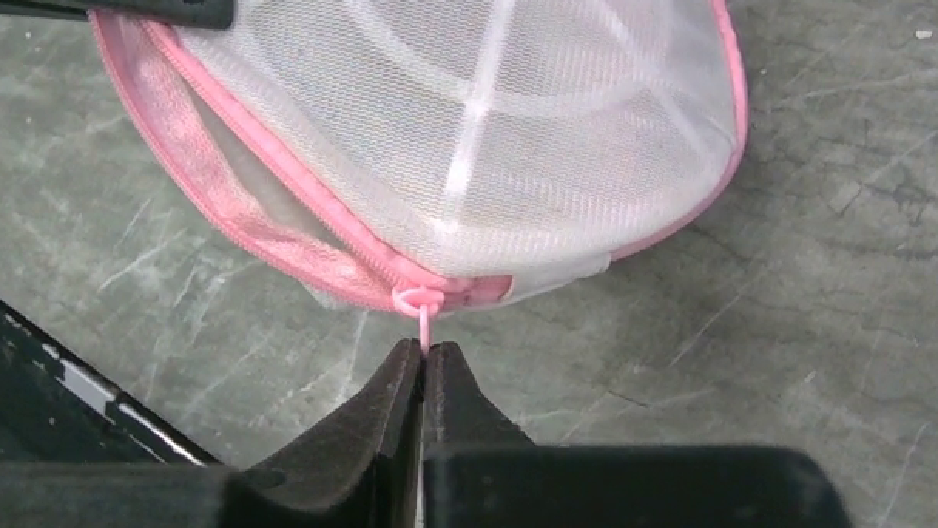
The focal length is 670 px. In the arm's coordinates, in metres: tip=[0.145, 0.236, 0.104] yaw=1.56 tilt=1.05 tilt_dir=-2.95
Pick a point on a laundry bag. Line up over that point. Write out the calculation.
Laundry bag: at (454, 121)
Where the gripper would land: (528, 361)
Error right in the image ≈ 0.010 m (as if seen from straight overhead; perspective puts the point's pixel left of the landing spot)
Error up in the image ≈ 0.049 m
Image right, in the arm's axes = (cos(yaw), sin(yaw)) = (cos(1.56), sin(1.56)) = (0.011, 1.000)
Image up, in the arm's axes = (-sin(yaw), cos(yaw)) = (-1.000, 0.011)
Move = error right × image right + error up × image up = 0.010 × (0.011, 1.000) + 0.049 × (-1.000, 0.011) = (-0.049, 0.011) m
Target = tip + move = (0.145, 0.236) + (-0.049, 0.011) = (0.096, 0.247) m
Length of the move = √((-0.049)² + 0.011²) = 0.050 m
Already lined up (within 0.02 m)? 0.050 ≥ 0.02, so no
